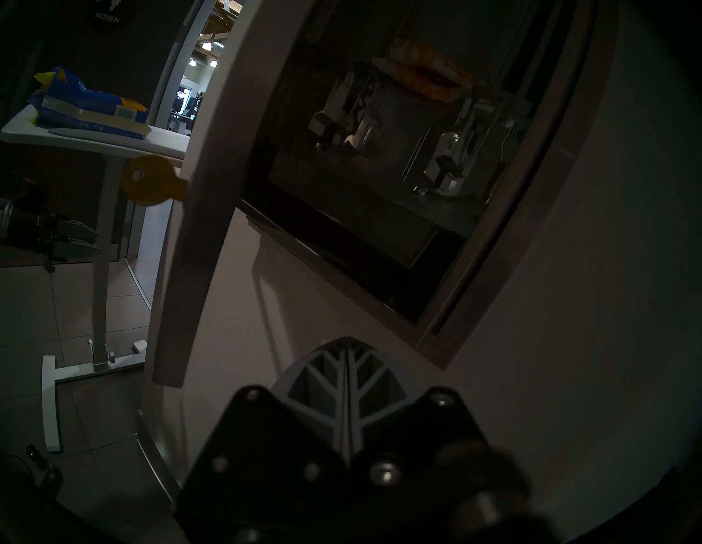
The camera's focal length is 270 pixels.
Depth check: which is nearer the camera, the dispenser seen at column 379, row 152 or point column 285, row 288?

The dispenser seen at column 379, row 152.

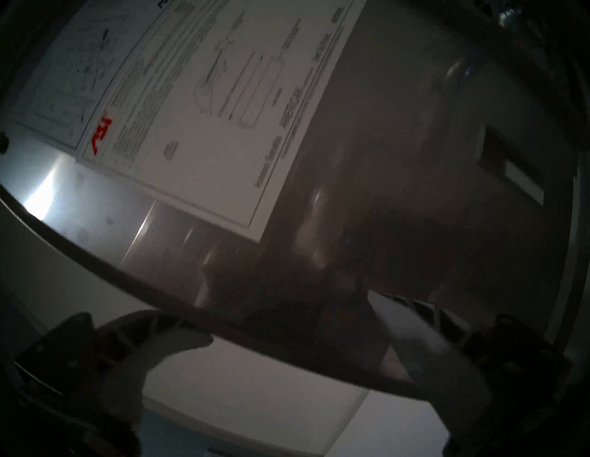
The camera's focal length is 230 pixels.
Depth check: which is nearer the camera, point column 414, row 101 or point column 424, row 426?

Point column 414, row 101.

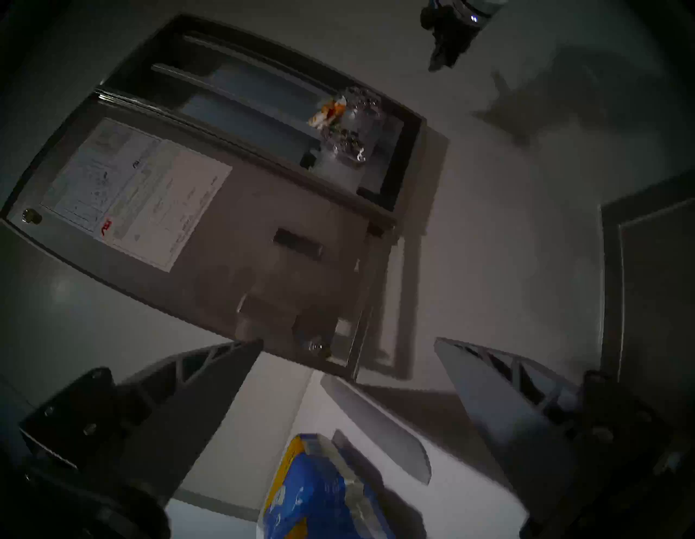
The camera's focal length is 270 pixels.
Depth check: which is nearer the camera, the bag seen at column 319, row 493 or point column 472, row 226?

The bag seen at column 319, row 493.

